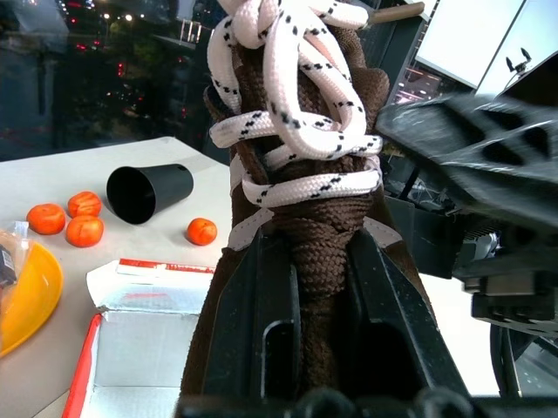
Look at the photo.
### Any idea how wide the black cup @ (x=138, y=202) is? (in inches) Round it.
3 in

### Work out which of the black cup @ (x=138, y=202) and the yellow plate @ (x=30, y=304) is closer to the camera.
The yellow plate

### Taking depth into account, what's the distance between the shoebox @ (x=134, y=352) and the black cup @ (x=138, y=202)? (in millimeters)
303 mm

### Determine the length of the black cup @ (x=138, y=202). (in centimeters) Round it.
12 cm

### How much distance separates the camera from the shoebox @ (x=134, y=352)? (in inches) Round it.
10 in

